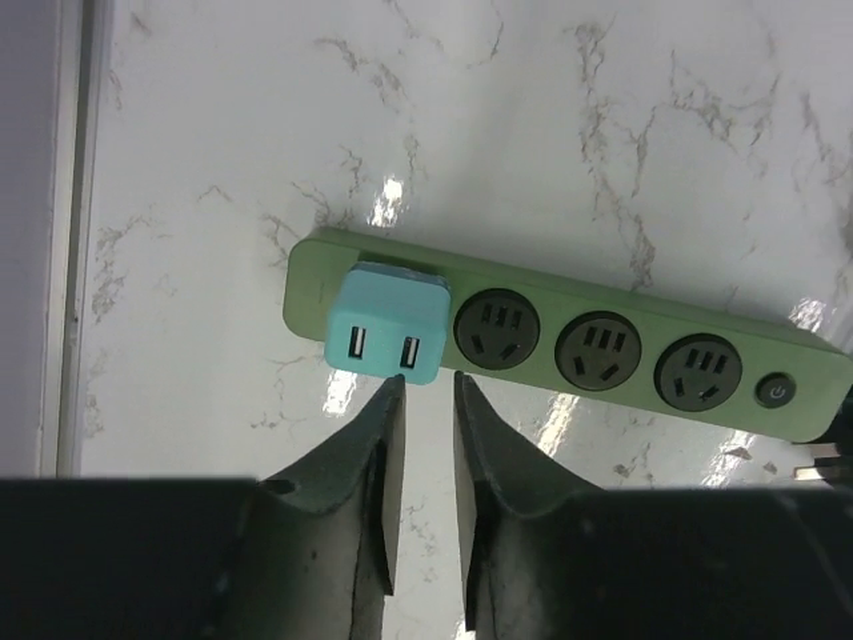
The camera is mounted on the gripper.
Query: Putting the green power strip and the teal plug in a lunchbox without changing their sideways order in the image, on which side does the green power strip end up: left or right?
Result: Right.
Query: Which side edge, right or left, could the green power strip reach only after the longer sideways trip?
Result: Left.
